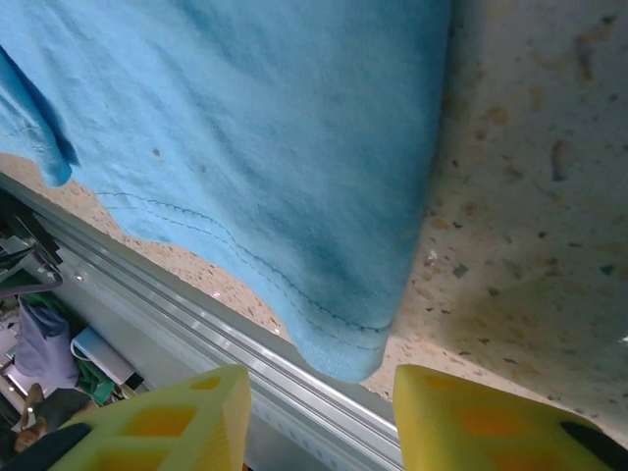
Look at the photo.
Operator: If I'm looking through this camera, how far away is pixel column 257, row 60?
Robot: 6.5 cm, roughly.
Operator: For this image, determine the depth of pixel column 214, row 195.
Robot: Estimated at 9.8 cm.
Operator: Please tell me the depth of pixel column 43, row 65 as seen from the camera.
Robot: Looks like 10.7 cm.
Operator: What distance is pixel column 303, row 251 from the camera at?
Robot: Approximately 9.0 cm.
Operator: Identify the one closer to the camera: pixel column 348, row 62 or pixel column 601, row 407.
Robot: Should be pixel column 348, row 62.
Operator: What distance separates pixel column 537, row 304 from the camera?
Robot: That's 7.1 cm.
